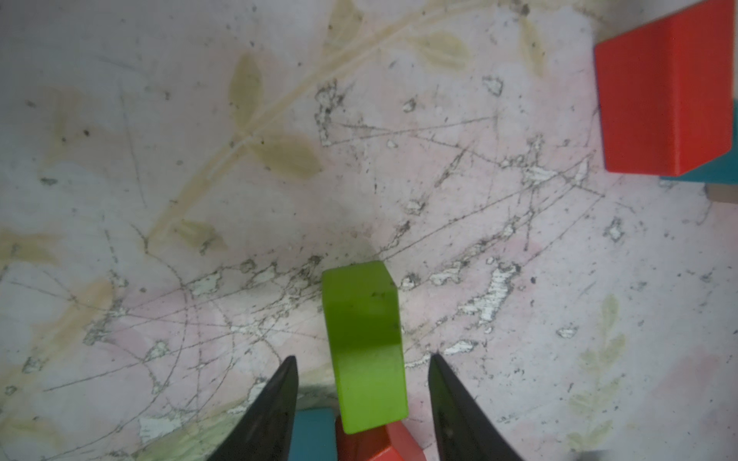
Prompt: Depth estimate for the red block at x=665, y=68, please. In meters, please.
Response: ~0.102 m

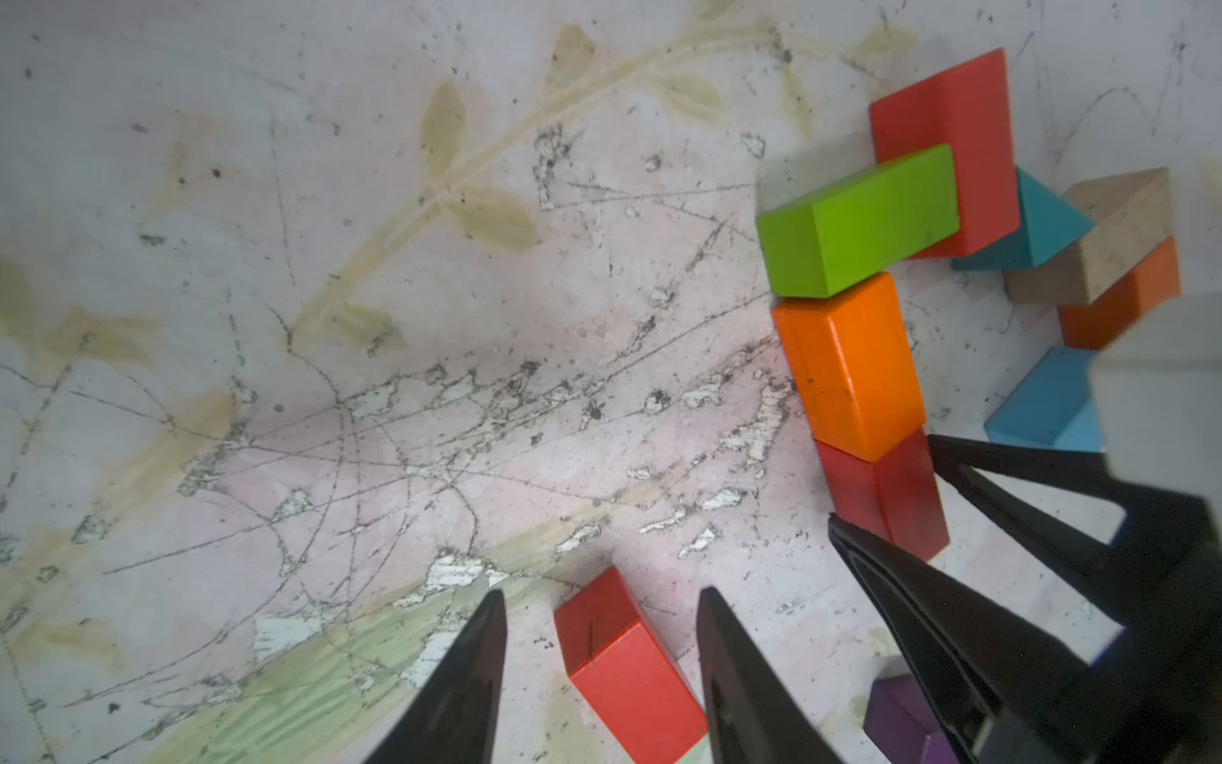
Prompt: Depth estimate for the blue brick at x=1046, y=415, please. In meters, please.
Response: ~0.203 m

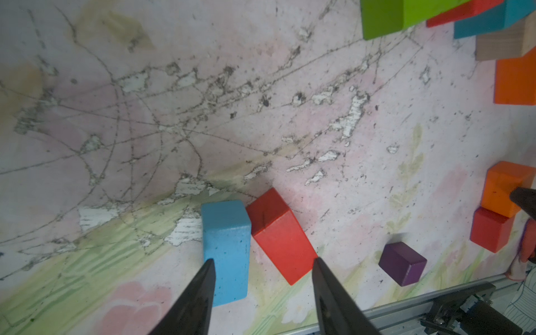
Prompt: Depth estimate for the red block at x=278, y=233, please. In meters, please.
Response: ~0.121 m

